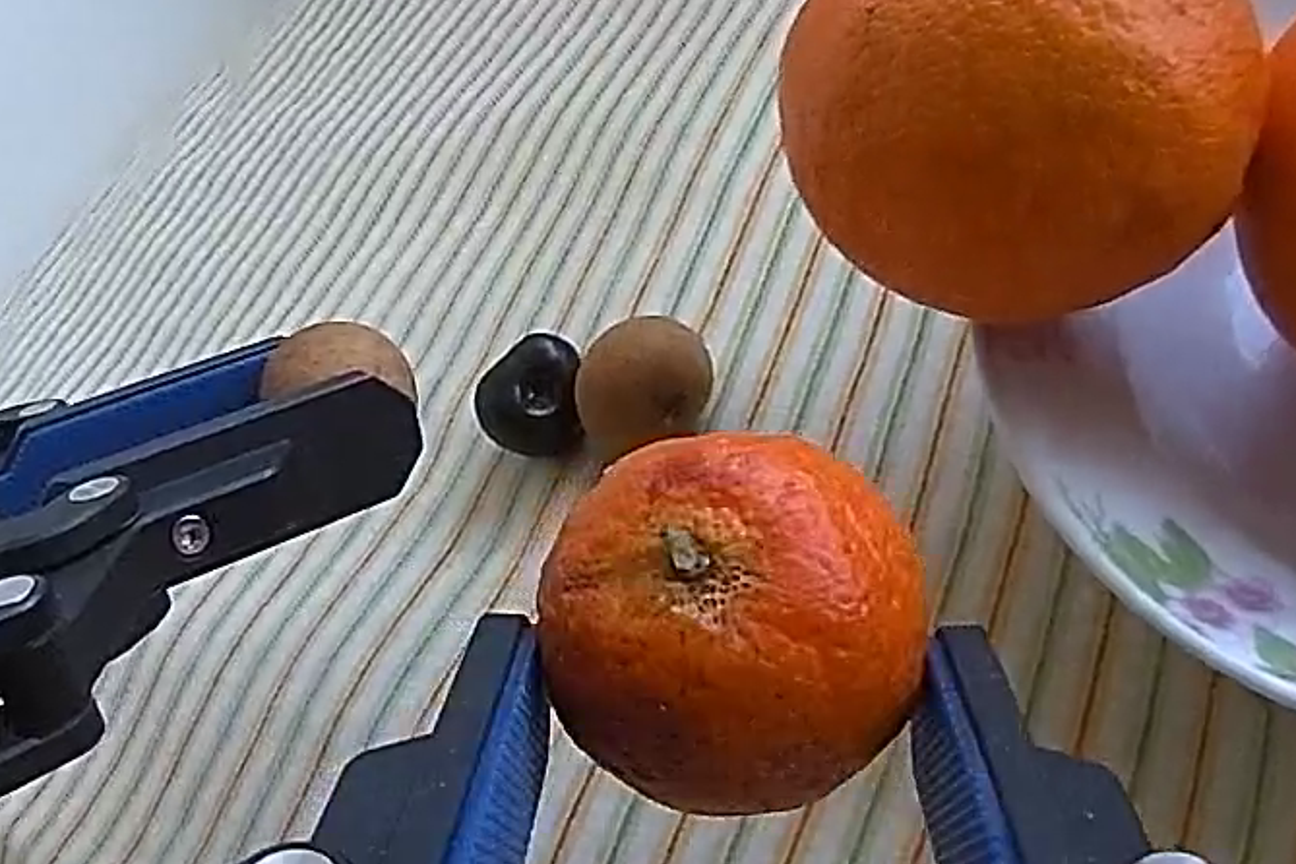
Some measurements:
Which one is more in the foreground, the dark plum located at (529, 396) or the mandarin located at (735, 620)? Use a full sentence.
Of the dark plum located at (529, 396) and the mandarin located at (735, 620), the lower depth value goes to the mandarin.
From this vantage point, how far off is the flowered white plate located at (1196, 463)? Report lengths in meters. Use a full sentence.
Along the camera's viewing axis, the flowered white plate located at (1196, 463) is 0.179 meters out.
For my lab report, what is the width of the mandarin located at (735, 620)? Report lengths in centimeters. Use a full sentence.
To grasp the mandarin located at (735, 620), the gripper must open about 3.7 centimeters.
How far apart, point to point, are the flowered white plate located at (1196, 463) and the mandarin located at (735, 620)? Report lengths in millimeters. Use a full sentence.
The real-world distance between the flowered white plate located at (1196, 463) and the mandarin located at (735, 620) is approximately 107 millimeters.
